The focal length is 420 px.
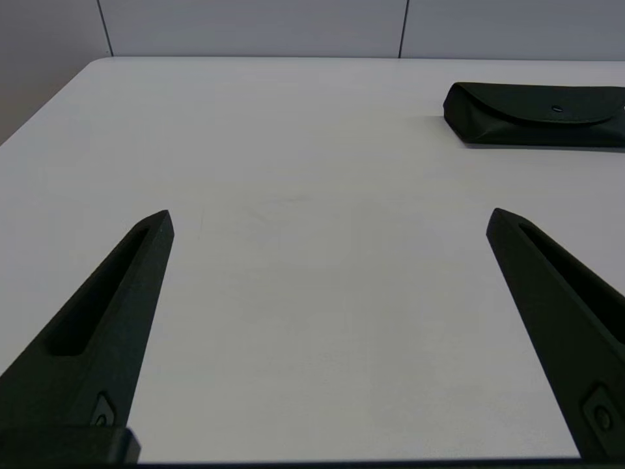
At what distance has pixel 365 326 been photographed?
244 mm

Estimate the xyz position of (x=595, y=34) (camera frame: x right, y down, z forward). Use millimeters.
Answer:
(394, -279, 591)

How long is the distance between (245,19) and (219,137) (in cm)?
24.9

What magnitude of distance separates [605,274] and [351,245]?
169 millimetres

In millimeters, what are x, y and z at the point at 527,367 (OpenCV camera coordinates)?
(116, 71, 226)

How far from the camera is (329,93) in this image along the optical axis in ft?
1.64

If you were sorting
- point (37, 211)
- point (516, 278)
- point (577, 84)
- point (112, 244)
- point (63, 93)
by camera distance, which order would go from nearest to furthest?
point (516, 278), point (112, 244), point (37, 211), point (63, 93), point (577, 84)

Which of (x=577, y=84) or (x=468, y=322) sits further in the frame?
(x=577, y=84)

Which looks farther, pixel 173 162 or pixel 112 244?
pixel 173 162

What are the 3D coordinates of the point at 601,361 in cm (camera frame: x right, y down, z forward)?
(5.3, 2.3, 7.7)

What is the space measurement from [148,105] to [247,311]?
1.055 ft

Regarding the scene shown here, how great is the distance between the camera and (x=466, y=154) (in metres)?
0.40

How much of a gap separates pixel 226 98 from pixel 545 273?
450 millimetres

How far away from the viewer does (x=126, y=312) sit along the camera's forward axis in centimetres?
8.5

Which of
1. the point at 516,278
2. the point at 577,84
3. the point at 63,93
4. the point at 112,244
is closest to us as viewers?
the point at 516,278

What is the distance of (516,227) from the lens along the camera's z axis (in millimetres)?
111

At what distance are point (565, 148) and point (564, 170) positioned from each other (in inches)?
1.91

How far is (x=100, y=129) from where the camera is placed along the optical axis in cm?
42.3

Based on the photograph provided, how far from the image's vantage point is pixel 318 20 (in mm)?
570

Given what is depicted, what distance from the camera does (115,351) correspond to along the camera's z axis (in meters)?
0.08

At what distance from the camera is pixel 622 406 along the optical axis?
72mm

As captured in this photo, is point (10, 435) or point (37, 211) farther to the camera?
point (37, 211)

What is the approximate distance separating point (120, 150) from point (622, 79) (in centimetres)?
62.7
